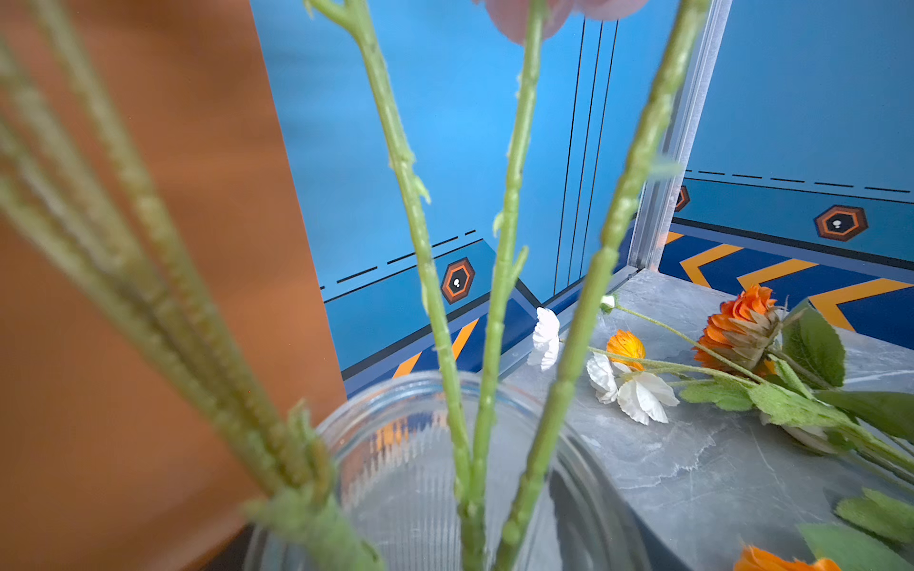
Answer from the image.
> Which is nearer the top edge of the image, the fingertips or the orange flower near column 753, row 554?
The fingertips are closer to the top edge than the orange flower near column 753, row 554.
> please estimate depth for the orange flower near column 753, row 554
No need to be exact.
It's roughly 19 centimeters from the lens.
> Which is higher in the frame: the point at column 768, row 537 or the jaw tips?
The jaw tips are higher in the frame.
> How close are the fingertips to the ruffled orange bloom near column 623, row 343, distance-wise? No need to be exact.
33 centimeters in a straight line.
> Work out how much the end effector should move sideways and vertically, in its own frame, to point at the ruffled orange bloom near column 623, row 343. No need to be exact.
Aligning the claw with the ruffled orange bloom near column 623, row 343 in the gripper's own frame takes 20 centimeters right and 13 centimeters down.
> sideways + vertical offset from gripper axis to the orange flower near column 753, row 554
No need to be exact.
The move is 18 centimeters right and 13 centimeters down.
